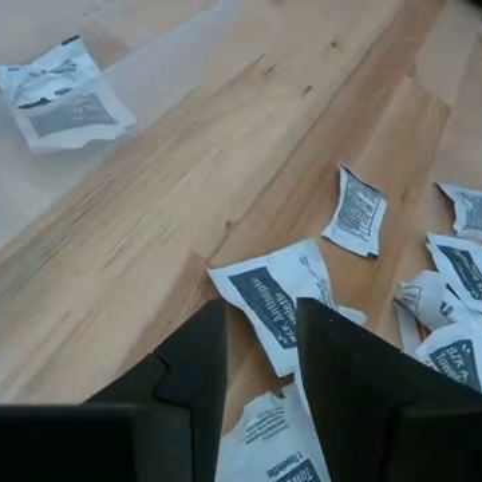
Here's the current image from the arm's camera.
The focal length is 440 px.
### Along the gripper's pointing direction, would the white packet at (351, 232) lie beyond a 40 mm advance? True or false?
true

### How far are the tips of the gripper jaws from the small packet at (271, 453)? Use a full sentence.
The small packet at (271, 453) is located 50 mm from the end effector's fingertips.

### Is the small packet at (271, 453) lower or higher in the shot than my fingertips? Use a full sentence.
The small packet at (271, 453) is lower in the shot.

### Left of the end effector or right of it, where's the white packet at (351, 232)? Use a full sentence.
Measured against the claw, the white packet at (351, 232) lies right.

